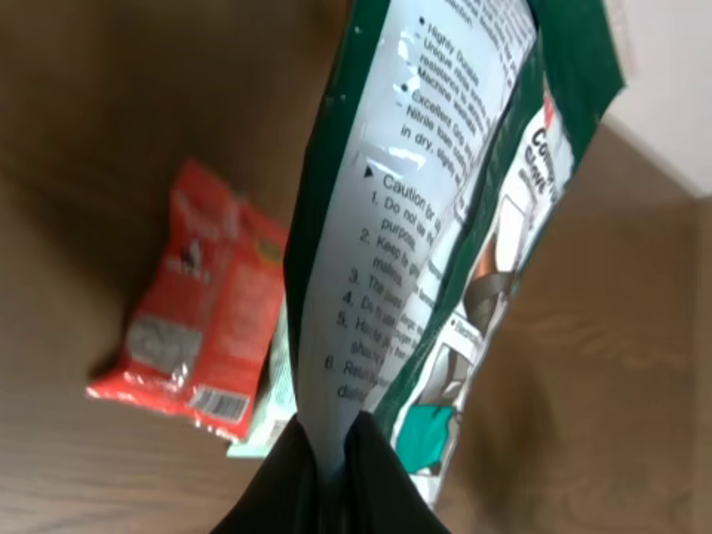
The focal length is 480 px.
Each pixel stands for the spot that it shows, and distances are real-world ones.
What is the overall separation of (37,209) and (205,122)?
0.432ft

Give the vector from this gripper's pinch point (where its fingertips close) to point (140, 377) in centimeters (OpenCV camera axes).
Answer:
(-12.8, 3.6, 19.8)

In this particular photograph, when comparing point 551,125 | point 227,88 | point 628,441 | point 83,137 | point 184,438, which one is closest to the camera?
point 551,125

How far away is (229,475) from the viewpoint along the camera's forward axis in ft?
1.150

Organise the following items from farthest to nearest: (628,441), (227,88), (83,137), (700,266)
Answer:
(700,266)
(628,441)
(227,88)
(83,137)

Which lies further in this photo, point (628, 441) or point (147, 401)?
point (628, 441)

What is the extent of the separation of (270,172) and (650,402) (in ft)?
2.396

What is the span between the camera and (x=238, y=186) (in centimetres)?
36.8

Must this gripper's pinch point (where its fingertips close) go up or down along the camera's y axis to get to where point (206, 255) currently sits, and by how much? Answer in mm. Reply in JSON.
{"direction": "up", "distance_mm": 41}

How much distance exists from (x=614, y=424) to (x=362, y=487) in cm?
77.3

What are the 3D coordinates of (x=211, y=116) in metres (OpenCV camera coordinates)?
(-0.110, -0.114, 0.357)

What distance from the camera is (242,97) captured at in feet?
1.228

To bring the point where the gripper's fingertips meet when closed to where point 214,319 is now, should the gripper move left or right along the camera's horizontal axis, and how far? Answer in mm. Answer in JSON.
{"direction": "left", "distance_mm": 89}

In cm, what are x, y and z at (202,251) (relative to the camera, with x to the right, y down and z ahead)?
(-10.6, -1.1, 32.6)

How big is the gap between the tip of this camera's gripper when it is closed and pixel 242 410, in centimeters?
26.1

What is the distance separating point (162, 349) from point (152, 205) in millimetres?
101

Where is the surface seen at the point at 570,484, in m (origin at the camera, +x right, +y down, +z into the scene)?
(0.274, 0.280, 0.634)

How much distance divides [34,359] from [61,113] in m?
0.155

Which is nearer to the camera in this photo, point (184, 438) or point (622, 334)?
point (184, 438)

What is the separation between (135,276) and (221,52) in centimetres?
18.5

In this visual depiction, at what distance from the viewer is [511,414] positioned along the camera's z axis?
56.6cm

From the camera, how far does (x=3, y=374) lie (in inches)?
10.54

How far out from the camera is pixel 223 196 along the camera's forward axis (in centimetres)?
35.1

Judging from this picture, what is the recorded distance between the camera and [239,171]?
370mm

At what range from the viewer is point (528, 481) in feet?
1.904

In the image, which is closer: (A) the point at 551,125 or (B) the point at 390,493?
(B) the point at 390,493

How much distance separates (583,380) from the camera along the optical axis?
0.670 meters
